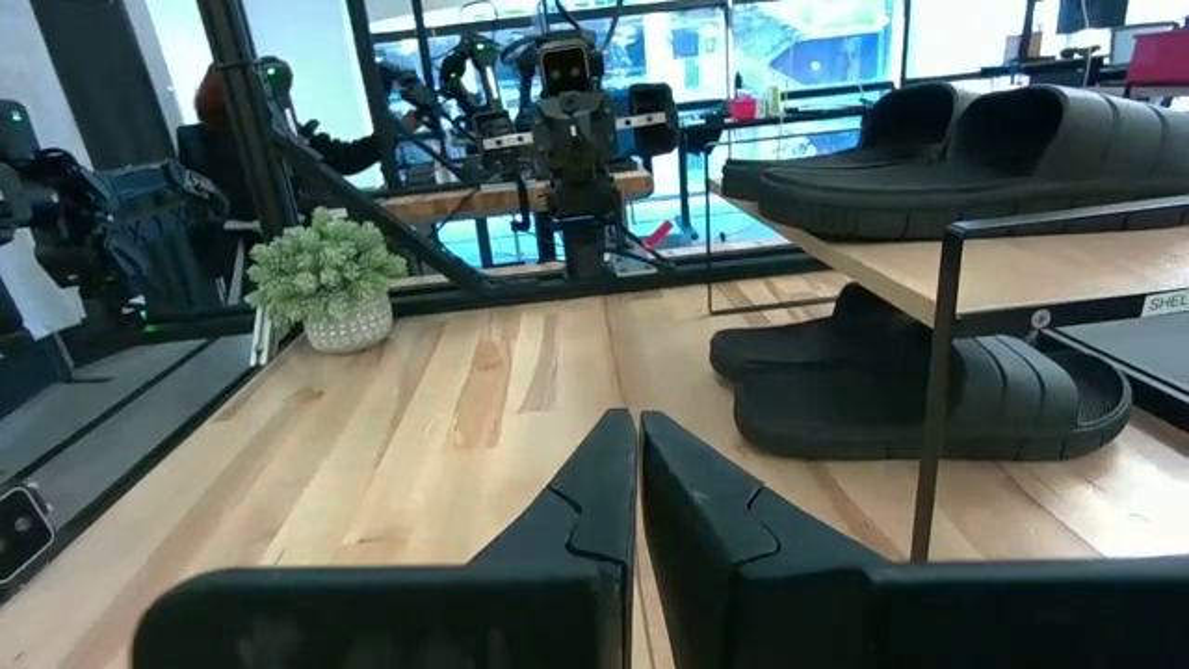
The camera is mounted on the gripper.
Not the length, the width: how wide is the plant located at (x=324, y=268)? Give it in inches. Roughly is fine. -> The plant located at (x=324, y=268) is approximately 5 inches in width.
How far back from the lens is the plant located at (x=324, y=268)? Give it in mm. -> In this image, the depth of the plant located at (x=324, y=268) is roughly 602 millimeters.
